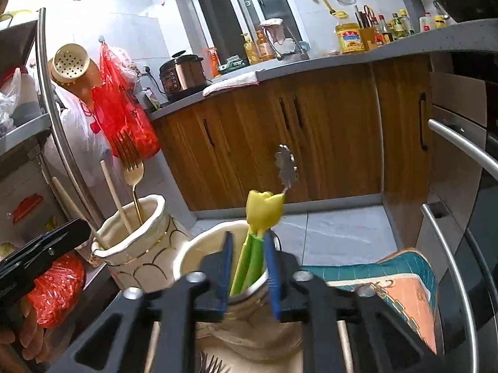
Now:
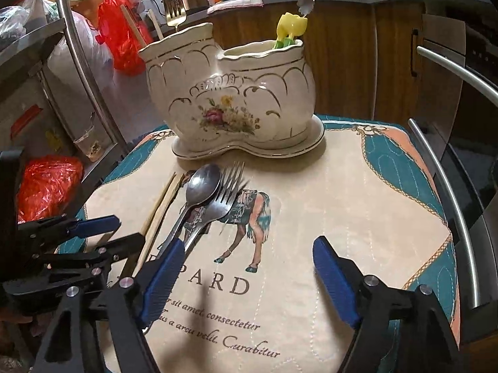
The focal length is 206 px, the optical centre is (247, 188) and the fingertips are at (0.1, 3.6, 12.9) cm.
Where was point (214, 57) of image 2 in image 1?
[169, 266]
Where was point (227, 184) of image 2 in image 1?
[209, 370]
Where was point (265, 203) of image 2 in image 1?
out of view
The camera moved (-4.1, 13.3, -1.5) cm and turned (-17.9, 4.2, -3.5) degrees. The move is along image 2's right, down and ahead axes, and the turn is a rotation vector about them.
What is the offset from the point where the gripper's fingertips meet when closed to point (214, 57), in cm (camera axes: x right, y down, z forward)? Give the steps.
Match in image 1: (169, 266)
Lens distortion: too large to triangulate
Depth by eye ~ 16.1 cm
Right of the camera ~ -3.0 cm
Down from the camera ~ -12.2 cm
From the fingertips = (right, down, depth) - fingertips = (-3.0, -12.2, 16.1) - (0.1, 3.6, 12.9) = (-3.1, -15.8, 3.2) cm
Between the fingers? no
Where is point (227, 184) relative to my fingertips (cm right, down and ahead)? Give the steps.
Match in image 1: (209, 370)
Lens distortion: too large to triangulate
Depth by eye ~ 20.3 cm
Right of the camera = (x - centre x) * depth / focal length = (227 - 247) * 20.3 / 206 = -2.0 cm
Down from the camera = (y - centre y) * depth / focal length = (184 - 188) * 20.3 / 206 = -0.4 cm
From the fingertips = (right, down, depth) - fingertips = (-2.0, -0.4, 20.3) - (0.1, 3.6, 12.9) = (-2.1, -4.0, 7.4) cm
Between the fingers? no
